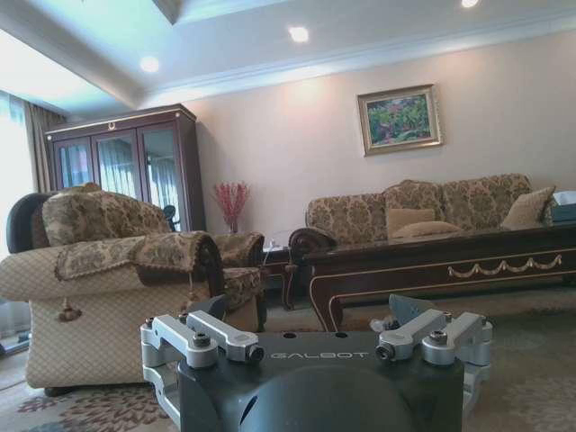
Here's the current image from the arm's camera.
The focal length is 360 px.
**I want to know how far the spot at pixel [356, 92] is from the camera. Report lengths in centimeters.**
Approximately 371.4 cm

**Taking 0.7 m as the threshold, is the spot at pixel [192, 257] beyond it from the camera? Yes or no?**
Yes

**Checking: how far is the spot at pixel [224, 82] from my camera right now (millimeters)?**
Approximately 3911 mm

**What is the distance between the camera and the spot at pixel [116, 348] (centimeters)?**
Approximately 151.1 cm

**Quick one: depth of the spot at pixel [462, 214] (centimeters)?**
Approximately 317.3 cm

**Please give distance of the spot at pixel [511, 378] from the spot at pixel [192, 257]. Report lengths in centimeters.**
Approximately 123.6 cm

